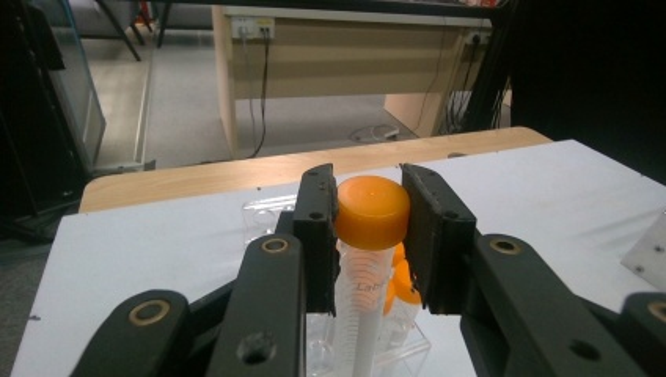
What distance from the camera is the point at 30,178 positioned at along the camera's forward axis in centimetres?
112.5

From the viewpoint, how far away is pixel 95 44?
3119 millimetres

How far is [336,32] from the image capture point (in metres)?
1.49

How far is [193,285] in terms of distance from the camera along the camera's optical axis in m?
0.30

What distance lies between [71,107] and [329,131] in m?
1.28

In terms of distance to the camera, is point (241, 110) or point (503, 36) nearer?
point (503, 36)

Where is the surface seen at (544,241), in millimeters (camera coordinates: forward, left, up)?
(391, -244, -61)

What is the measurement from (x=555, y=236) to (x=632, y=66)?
963mm

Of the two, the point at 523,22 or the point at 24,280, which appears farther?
the point at 523,22

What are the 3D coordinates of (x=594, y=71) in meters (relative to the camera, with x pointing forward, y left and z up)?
(1.114, -0.863, 0.386)

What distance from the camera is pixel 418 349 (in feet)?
0.63

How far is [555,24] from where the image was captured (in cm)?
124.1

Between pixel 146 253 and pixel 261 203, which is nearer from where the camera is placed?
pixel 261 203

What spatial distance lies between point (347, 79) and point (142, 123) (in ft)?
4.02

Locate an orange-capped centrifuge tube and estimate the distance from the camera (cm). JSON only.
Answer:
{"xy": [363, 266], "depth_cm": 9.9}

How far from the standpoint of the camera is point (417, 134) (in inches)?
84.05

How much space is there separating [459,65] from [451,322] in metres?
1.75

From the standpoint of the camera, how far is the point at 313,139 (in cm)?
198.4
